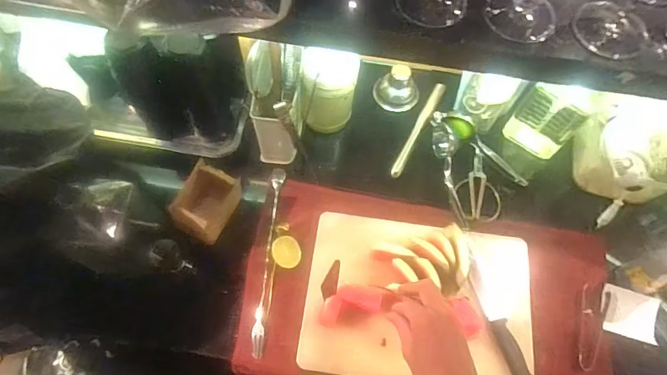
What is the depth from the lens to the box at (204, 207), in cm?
68.6
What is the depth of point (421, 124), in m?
0.777
